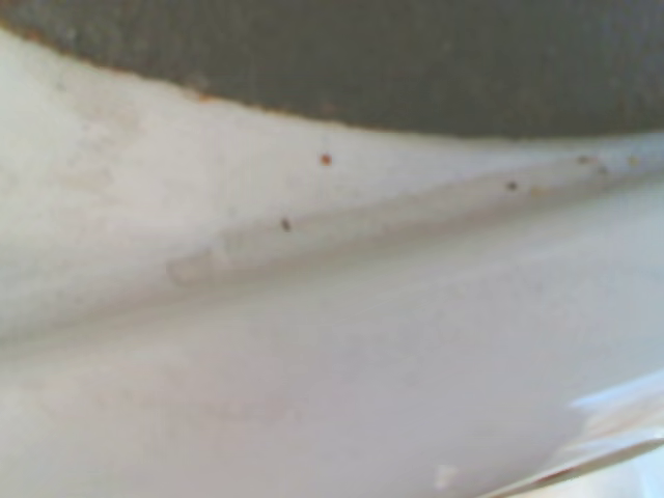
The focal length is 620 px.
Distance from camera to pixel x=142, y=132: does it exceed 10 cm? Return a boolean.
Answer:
False
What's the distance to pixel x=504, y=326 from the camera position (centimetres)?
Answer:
Approx. 6.1 cm
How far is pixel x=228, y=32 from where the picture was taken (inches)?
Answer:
Approx. 2.4 in
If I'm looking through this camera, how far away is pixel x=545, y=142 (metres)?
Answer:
Approx. 0.072 m
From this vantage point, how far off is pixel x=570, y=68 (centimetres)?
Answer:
Approx. 6.8 cm
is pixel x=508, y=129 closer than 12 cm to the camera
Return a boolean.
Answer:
True
